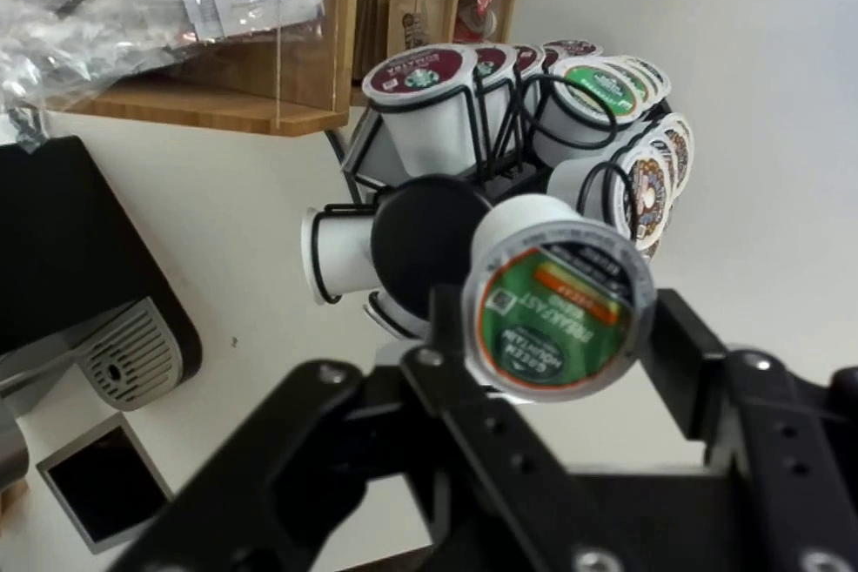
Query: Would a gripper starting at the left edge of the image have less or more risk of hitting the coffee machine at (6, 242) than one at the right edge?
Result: more
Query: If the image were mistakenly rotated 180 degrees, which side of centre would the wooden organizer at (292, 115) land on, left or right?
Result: right
